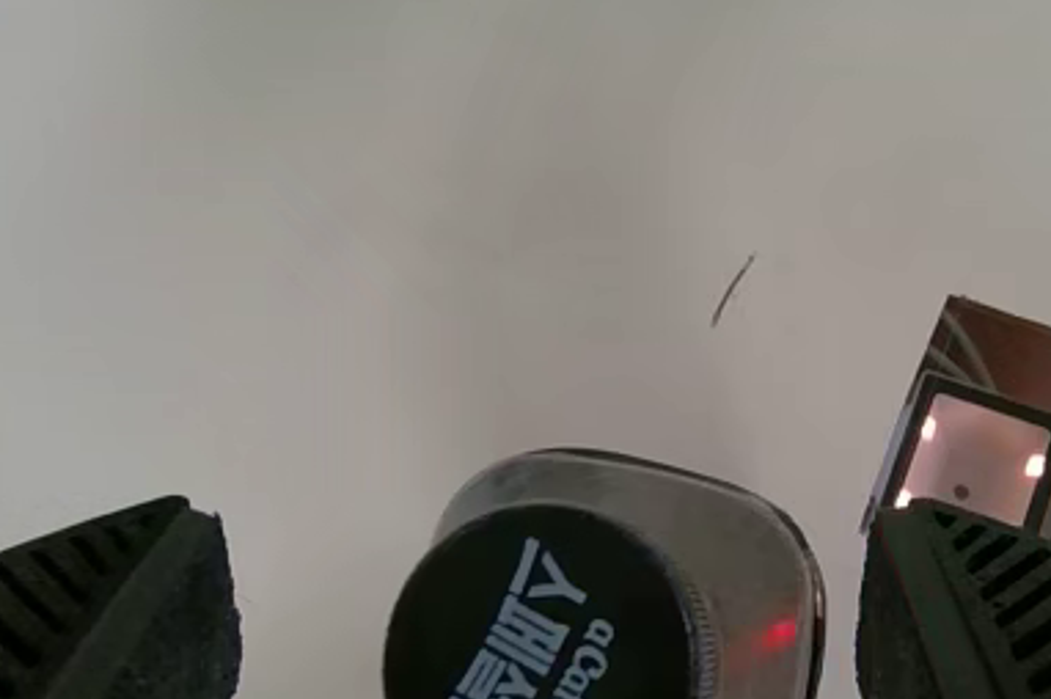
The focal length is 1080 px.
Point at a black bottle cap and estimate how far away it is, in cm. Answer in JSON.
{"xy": [543, 670], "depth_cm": 12.6}
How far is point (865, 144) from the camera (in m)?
0.305
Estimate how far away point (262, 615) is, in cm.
30.4
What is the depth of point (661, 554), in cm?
12.7
